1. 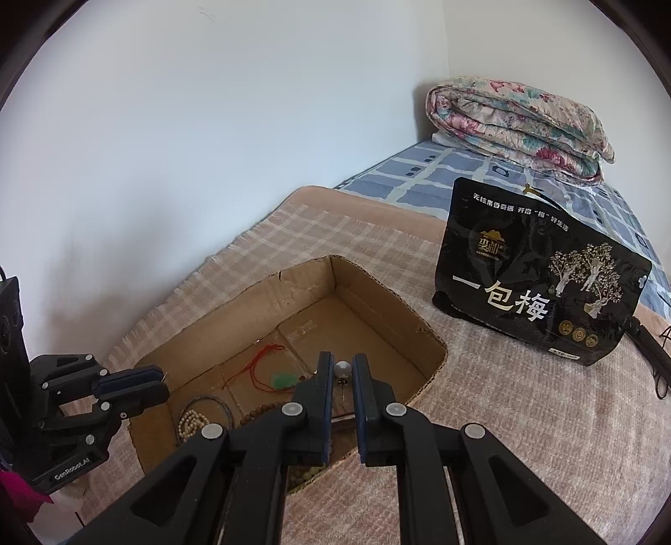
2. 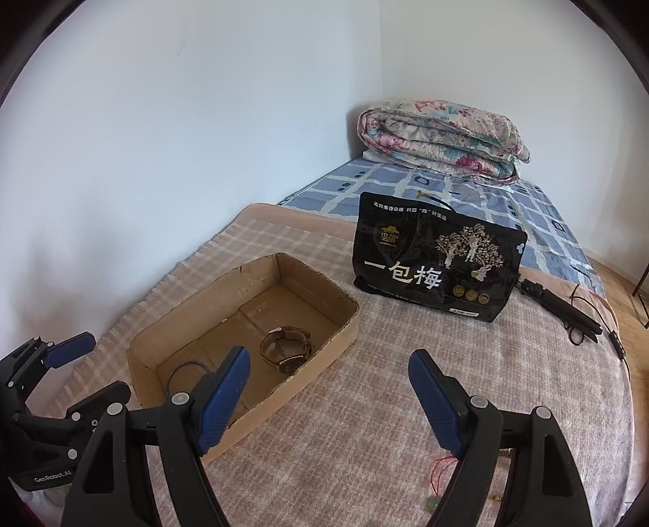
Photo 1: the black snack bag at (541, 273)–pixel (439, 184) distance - 438mm
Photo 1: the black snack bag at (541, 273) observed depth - 187mm
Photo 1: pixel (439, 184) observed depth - 550mm
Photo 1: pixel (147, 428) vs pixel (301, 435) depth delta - 94mm
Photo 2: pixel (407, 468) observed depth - 188mm
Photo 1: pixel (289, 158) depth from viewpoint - 462mm
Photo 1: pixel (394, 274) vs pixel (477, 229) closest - pixel (477, 229)
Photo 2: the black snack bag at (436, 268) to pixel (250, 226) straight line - 409mm
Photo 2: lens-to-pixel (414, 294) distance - 343mm
